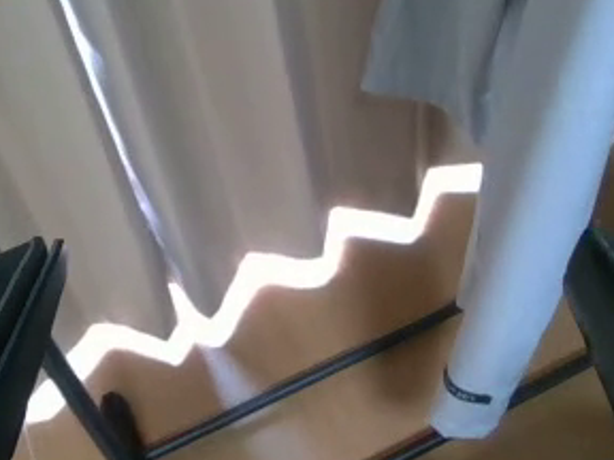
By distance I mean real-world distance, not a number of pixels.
Work out how far the spot at (519, 301) is from the spot at (1, 184). Answer: approx. 24 in
Relative to the camera, is the spot at (152, 111) nearer than the spot at (544, 380)? True or false? Answer: true
Find the distance between the spot at (519, 301) and the camera. Answer: approx. 20 in
Tell me how far into the scene the spot at (224, 299) sits, measured from the camera. Answer: approx. 42 in
is the spot at (1, 184) further away than 60 in from cam
True or false? Answer: false
